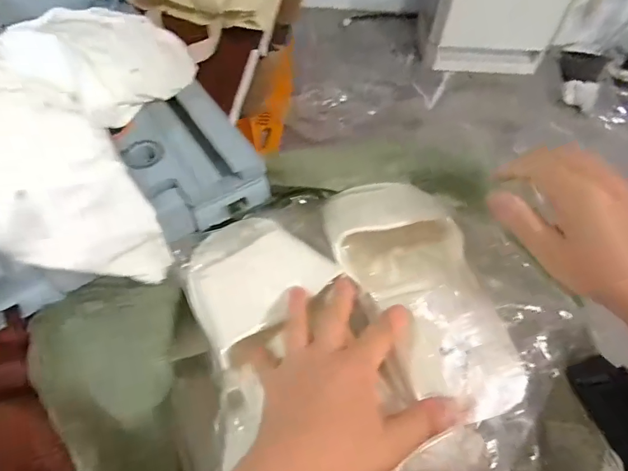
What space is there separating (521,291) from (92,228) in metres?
0.34

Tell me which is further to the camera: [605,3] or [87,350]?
[605,3]

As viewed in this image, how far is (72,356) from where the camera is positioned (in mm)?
328

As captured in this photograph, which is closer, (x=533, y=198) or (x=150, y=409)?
(x=533, y=198)

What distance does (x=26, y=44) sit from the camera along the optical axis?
40.3cm

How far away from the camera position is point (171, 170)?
394mm

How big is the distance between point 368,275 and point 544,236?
0.473 feet

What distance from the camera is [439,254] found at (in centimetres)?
35.7

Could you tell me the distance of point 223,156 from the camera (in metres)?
0.40

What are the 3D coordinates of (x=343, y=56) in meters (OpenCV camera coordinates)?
(0.151, -0.899, 2.082)

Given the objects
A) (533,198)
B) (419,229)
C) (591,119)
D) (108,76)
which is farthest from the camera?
(591,119)

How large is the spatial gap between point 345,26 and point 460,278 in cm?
196.1

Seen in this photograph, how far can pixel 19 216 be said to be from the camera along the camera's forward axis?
322 millimetres

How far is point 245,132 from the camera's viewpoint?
3.567ft

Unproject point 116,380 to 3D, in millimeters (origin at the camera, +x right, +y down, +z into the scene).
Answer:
(-156, 114, 326)

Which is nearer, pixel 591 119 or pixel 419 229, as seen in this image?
pixel 419 229

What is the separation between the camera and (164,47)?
0.47m

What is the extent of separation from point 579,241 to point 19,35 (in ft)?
1.71

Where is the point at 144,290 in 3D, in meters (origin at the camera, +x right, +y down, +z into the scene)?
(-0.160, 0.052, 0.391)

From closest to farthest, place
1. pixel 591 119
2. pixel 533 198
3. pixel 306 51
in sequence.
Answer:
pixel 533 198 < pixel 591 119 < pixel 306 51

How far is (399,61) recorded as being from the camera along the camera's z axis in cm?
200.7

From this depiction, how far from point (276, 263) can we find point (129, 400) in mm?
158

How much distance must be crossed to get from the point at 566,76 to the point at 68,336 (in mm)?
2298
